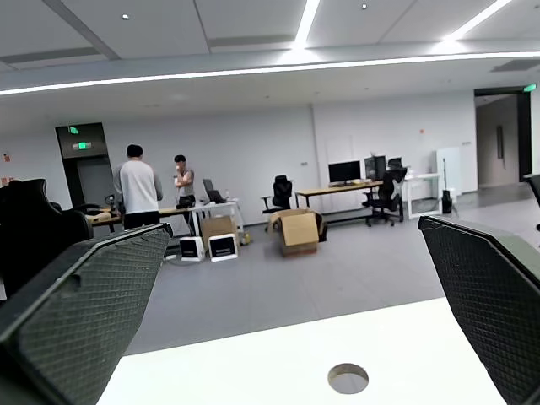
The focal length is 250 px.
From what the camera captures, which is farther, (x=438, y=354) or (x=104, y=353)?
(x=438, y=354)

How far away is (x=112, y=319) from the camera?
2.61 inches

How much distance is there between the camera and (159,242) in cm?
9.1

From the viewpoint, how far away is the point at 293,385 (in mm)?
321

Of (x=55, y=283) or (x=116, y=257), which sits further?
(x=116, y=257)

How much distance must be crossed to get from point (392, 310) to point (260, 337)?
0.754 ft

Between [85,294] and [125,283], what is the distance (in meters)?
0.016

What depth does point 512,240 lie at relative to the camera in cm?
6.4

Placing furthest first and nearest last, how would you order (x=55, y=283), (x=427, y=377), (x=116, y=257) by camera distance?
(x=427, y=377), (x=116, y=257), (x=55, y=283)

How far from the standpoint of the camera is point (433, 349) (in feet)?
1.146

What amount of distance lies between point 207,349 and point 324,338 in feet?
0.596

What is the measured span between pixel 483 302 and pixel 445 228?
2.5 cm

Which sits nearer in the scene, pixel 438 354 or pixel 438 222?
pixel 438 222

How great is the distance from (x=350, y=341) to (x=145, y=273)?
372 mm

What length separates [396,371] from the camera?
323mm

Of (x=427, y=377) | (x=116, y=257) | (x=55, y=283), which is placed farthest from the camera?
(x=427, y=377)

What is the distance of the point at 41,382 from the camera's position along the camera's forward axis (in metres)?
0.042

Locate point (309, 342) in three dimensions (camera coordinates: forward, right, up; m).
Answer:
(0.388, 0.042, -0.190)

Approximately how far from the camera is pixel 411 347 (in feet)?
1.177

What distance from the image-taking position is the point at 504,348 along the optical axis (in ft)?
0.202

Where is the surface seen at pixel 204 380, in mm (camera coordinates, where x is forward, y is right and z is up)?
(344, -103, -220)

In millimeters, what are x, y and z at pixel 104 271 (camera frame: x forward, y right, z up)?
(63, -44, -14)

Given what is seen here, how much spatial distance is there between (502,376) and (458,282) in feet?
0.084
